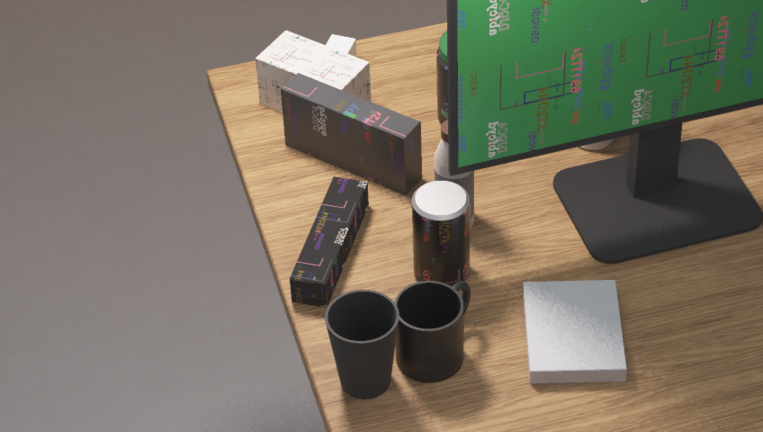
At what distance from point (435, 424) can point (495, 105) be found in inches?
14.21

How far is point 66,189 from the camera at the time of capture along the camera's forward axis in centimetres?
361.0

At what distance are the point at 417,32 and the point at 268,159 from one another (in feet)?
1.034

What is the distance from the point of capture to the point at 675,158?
91.05 inches

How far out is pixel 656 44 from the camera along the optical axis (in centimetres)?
216.6

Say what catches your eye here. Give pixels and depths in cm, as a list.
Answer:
- box [329, 242]: 225.5 cm

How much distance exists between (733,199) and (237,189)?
1443 millimetres

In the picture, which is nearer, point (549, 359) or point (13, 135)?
point (549, 359)

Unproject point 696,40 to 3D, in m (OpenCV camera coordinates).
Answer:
(0.357, -0.198, 2.181)

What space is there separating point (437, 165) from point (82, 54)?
1.802 metres

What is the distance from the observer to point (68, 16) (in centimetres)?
400.0

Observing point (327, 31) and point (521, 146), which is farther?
point (327, 31)

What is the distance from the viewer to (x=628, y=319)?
2204 mm

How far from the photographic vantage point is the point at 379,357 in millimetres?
2077

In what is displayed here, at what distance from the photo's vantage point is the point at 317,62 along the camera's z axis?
2.442 meters

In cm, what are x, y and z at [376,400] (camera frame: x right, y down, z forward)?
(-0.5, 20.3, 212.7)

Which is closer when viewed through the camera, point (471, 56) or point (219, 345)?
point (471, 56)

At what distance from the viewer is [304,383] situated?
127.40 inches
